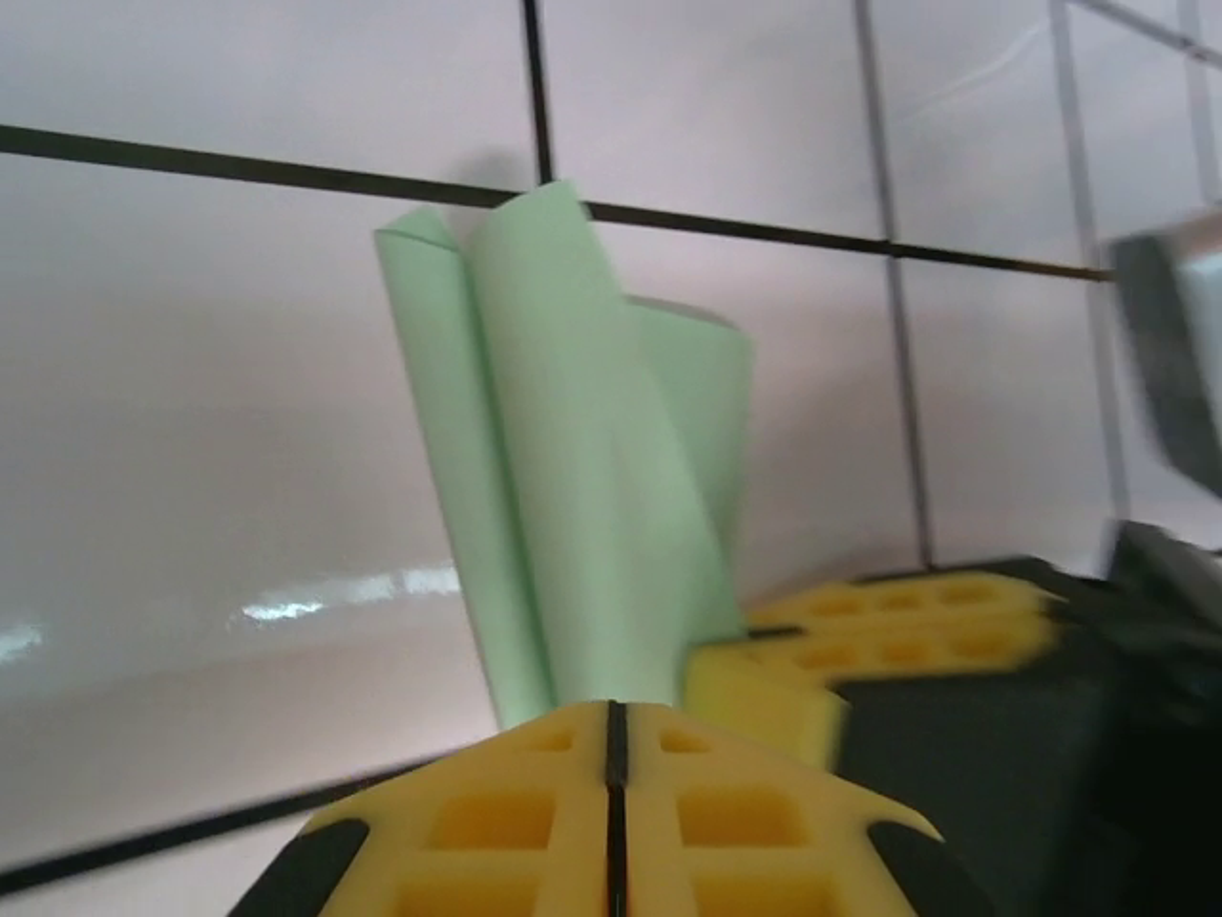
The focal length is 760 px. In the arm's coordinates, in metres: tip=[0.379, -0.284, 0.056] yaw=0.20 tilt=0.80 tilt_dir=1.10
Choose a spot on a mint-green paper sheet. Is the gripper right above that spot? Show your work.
Mint-green paper sheet: pixel (583, 409)
Where the gripper would land: (478, 688)
Gap right in the image ≈ 0.015 m
Gap up in the image ≈ 0.050 m
Image right, in the arm's axes = (cos(yaw), sin(yaw)) = (cos(0.20), sin(0.20)) = (0.980, 0.199)
Image up, in the arm's axes = (-sin(yaw), cos(yaw)) = (-0.199, 0.980)
Move = gap right × image right + gap up × image up = 0.015 × (0.980, 0.199) + 0.050 × (-0.199, 0.980) = (0.005, 0.052) m
Target = tip + move = (0.379, -0.284) + (0.005, 0.052) = (0.384, -0.232) m
Length of the move = √(0.005² + 0.052²) = 0.052 m
Lined up (within 0.02 m)? 0.052 ≥ 0.02, so no
